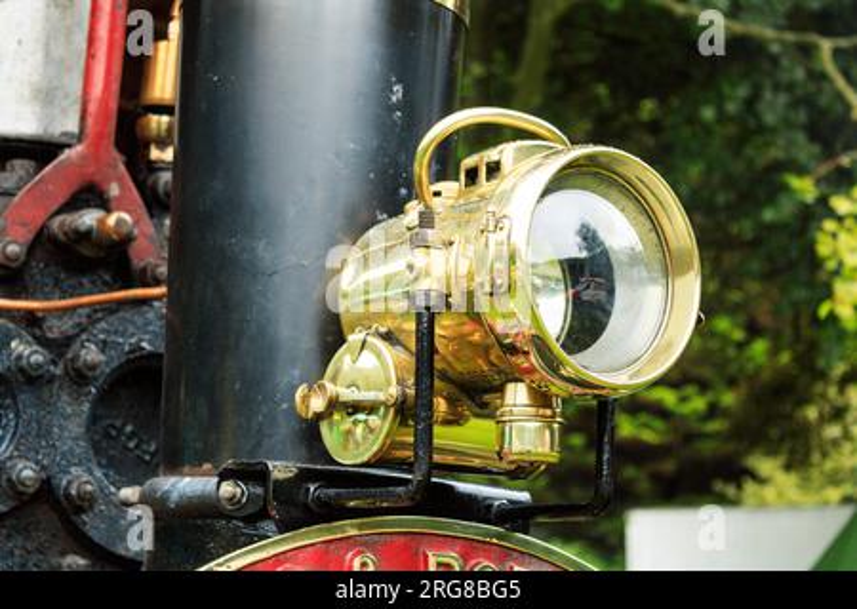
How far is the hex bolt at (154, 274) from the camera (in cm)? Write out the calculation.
Opposite edges: (136, 273), (167, 273)
Real size ≈ 5.1 cm
Size in pixels = 167 − 136 = 31 px
Focal length ≈ 1680 px
Depth = focal length × real size / size in pixels = 1680 × 5.1 / 31 = 276.4 cm
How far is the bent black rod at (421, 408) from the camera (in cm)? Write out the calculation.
Opposite edges: (432, 311), (316, 509)
Real size ≈ 26.0 cm
Size in pixels = √((432 − 316)² + (509 − 311)²) = 229 px
Depth = focal length × real size / size in pixels = 1680 × 26.0 / 229 = 190.7 cm
